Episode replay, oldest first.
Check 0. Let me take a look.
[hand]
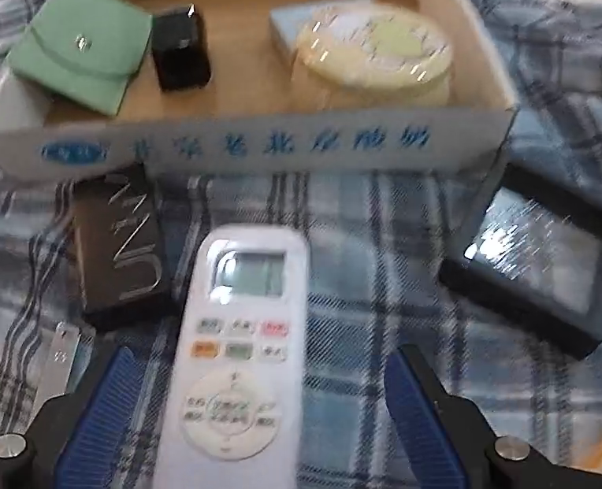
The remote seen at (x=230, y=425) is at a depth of 5.1 in.
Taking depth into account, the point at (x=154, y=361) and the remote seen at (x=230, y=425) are 1.9 in apart.
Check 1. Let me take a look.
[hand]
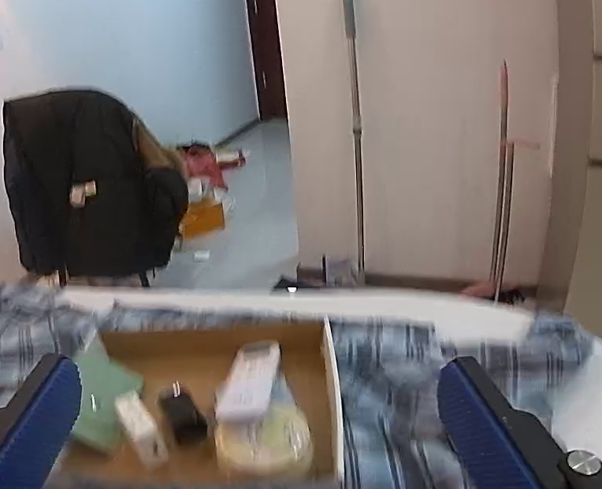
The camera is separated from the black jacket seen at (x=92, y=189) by 57.2 in.
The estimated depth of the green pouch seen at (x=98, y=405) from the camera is 15.2 in.
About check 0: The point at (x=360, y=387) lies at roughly 6.3 in from the camera.
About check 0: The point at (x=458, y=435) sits 3.1 in from the camera.
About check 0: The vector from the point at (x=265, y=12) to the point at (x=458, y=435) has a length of 11.1 in.
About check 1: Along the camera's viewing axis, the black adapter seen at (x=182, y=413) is 14.6 in out.
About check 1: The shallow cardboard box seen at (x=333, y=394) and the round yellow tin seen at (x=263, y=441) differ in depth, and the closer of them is the round yellow tin.
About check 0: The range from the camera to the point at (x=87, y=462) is 3.1 in.
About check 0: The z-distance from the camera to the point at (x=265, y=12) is 11.3 in.
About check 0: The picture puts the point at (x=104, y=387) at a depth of 3.8 in.
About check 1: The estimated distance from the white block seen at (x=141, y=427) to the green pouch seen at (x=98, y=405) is 2.9 in.
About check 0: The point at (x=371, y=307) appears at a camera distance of 6.8 in.
